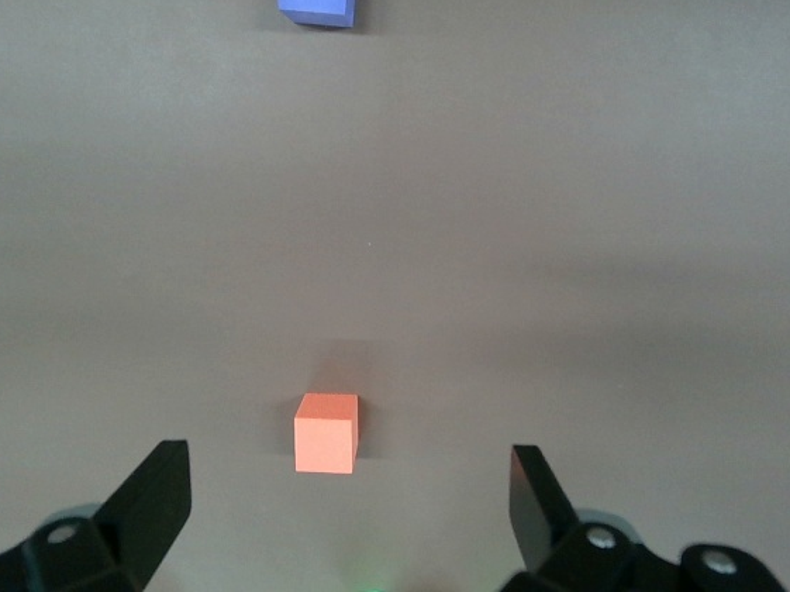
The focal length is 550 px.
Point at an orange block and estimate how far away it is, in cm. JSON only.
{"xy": [325, 422], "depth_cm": 57.2}
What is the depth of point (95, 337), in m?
0.619
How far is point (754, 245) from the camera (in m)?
0.564
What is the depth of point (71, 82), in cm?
55.6
